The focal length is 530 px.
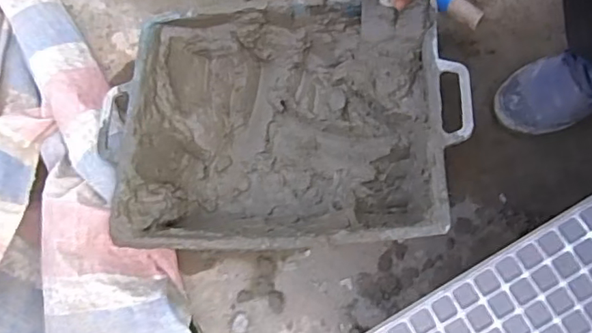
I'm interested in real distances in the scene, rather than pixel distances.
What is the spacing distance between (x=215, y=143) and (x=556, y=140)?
18.85 inches

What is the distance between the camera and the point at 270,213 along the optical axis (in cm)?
75.5

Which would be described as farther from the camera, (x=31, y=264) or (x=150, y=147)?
(x=31, y=264)

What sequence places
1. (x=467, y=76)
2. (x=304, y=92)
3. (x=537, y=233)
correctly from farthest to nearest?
(x=304, y=92) → (x=467, y=76) → (x=537, y=233)

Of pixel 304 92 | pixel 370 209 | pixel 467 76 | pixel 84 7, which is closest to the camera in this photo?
pixel 467 76

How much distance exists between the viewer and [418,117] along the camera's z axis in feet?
2.24

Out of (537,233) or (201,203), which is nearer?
(537,233)

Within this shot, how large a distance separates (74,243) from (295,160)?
0.29 m

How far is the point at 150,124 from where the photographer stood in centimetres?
73.9

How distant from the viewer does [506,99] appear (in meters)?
0.68

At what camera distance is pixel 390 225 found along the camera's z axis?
626 millimetres

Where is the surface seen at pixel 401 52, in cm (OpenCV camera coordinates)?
(14.1, -15.3, 68.8)

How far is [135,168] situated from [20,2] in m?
0.37

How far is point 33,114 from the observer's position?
2.713 feet

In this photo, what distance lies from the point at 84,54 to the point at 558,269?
734 millimetres

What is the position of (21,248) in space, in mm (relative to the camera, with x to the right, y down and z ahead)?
(-387, 114, 825)

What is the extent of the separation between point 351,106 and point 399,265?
0.22 meters

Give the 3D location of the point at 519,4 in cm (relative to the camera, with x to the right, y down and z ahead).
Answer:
(33.9, -24.6, 75.7)

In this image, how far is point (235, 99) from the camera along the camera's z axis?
2.602ft

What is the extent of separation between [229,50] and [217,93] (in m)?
0.07

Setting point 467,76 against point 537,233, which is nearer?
point 537,233

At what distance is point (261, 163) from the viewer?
2.539 feet

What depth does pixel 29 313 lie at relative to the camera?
0.83 m
